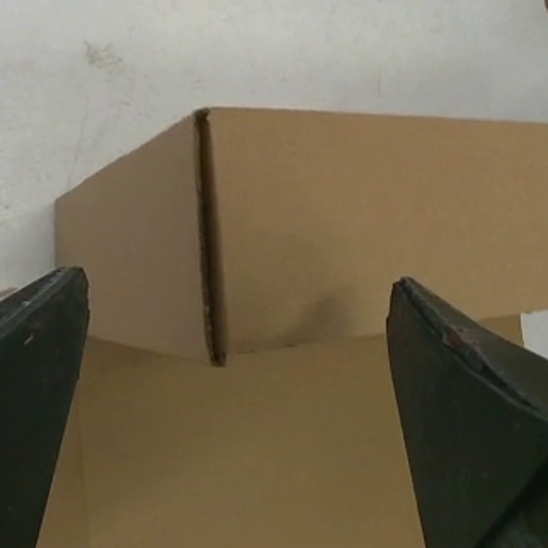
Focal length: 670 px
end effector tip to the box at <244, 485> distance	239 mm.
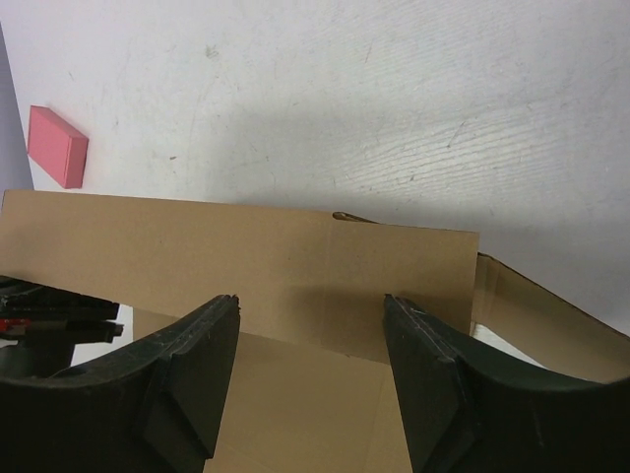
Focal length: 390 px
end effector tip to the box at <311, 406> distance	269 mm.
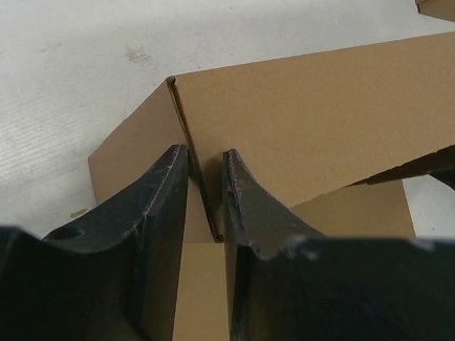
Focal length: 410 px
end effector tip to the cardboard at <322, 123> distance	57 mm.
